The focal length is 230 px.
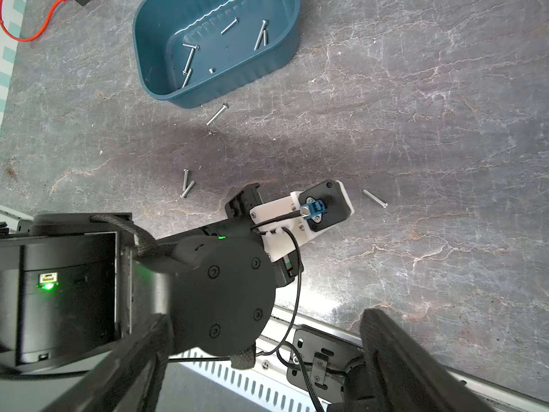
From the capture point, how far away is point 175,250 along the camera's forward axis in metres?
0.136

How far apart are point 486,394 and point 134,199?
53.3cm

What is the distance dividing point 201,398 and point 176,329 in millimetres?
333

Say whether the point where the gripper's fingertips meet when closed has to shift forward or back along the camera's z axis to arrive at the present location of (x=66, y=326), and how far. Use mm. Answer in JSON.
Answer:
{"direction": "forward", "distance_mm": 36}

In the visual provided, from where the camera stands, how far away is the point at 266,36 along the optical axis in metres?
0.341

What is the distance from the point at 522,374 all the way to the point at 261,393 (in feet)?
0.984

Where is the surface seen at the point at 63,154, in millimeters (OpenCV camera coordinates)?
(-434, -99, 453)

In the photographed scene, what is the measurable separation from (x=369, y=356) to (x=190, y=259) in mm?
92

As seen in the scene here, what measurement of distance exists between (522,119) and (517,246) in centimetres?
13.3

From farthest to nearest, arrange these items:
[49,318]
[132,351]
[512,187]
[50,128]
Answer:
[50,128] → [512,187] → [49,318] → [132,351]

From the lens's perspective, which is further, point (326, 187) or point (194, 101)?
point (194, 101)

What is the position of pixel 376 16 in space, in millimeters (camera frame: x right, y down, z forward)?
(138, -237, 308)

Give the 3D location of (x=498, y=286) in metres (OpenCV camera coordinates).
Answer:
(0.248, 0.083, 0.268)

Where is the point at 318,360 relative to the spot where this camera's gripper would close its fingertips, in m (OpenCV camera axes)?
(0.060, 0.139, 0.212)

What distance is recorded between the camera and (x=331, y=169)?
0.316 m

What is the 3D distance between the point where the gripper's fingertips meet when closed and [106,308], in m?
0.123

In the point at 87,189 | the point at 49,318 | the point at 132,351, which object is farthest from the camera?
the point at 87,189

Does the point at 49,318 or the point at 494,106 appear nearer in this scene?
the point at 49,318

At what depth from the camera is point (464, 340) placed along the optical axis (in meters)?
0.274

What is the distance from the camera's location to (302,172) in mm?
327

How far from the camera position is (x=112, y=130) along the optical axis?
421 mm

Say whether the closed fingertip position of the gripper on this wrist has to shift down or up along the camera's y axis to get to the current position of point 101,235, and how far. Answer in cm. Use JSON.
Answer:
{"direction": "up", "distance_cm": 2.9}

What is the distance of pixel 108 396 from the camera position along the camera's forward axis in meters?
0.061

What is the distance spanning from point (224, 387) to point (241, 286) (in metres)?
0.300

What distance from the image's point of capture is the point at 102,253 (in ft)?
0.497

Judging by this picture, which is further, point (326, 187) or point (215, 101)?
point (215, 101)

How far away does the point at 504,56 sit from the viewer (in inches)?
10.73
